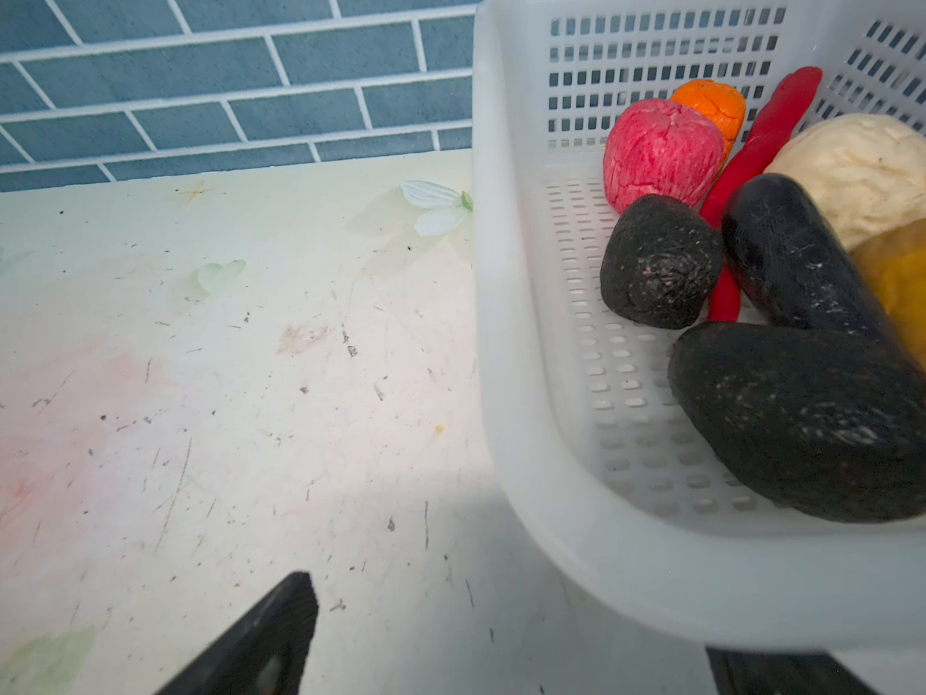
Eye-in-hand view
Scanning the image from right to left, would you reach the dark eggplant before or after the gripper? -> before
If a printer prints this photo starting from its top edge, which of the red chili near (777, 126) or the dark eggplant gets printed first? -> the red chili
Which of the red chili near (777, 126) or the dark eggplant could the wrist camera touch with a longer straight move? -> the red chili
Is more or less of the dark eggplant found on the photo's left half than on its right half? -> less
